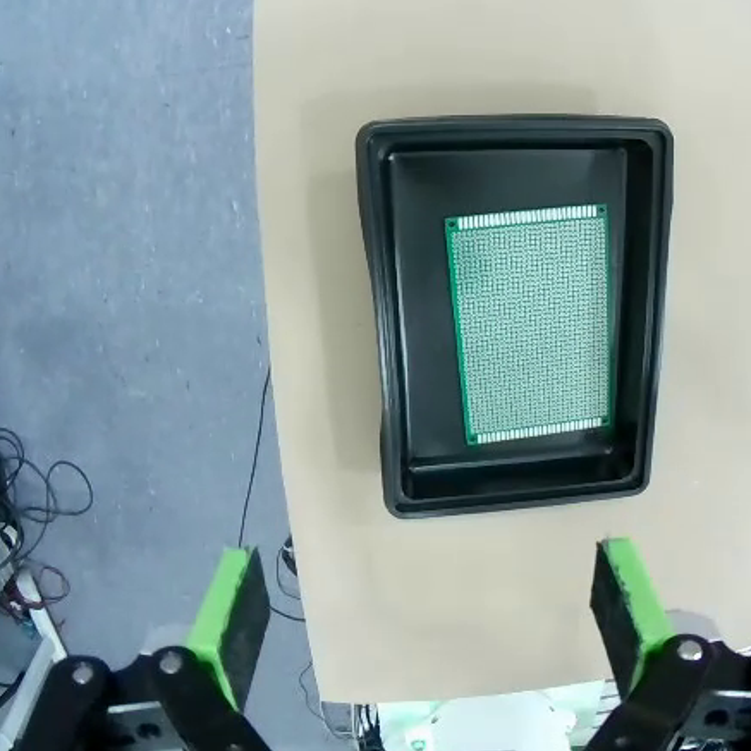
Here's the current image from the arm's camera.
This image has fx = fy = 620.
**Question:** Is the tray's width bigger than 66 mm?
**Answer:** yes

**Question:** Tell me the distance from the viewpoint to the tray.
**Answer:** It's roughly 273 mm from the lens.

